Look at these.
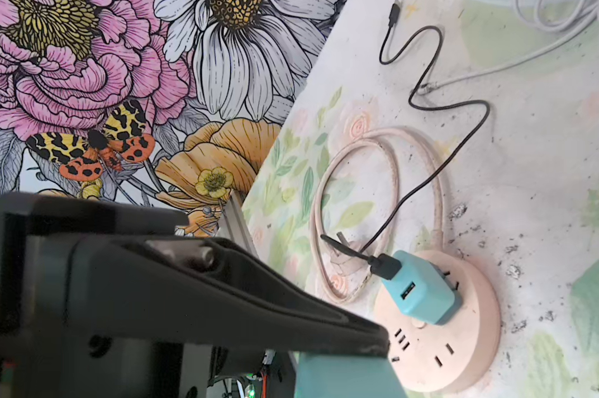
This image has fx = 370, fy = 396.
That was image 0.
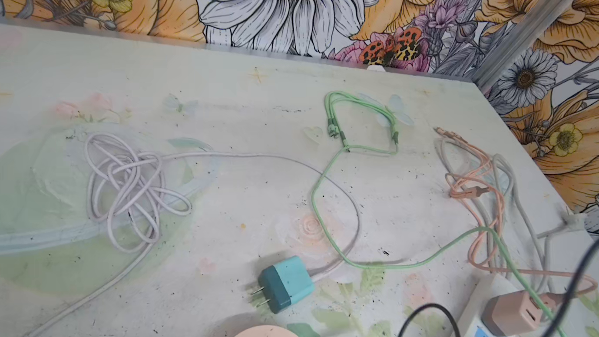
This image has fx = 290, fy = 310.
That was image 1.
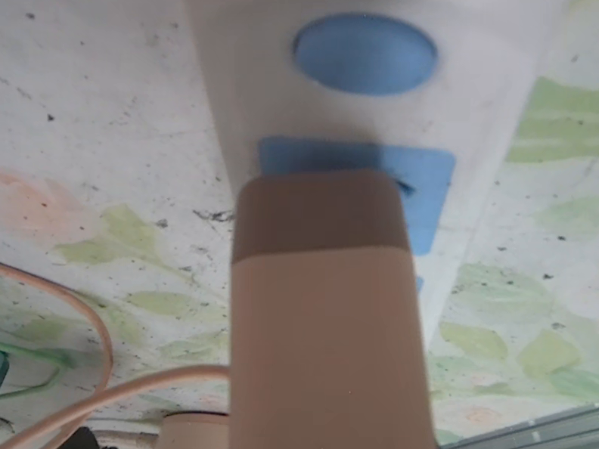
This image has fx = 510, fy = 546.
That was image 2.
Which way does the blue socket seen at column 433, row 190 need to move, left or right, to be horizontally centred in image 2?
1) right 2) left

2)

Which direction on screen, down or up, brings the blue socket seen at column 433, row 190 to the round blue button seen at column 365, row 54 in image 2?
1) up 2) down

1)

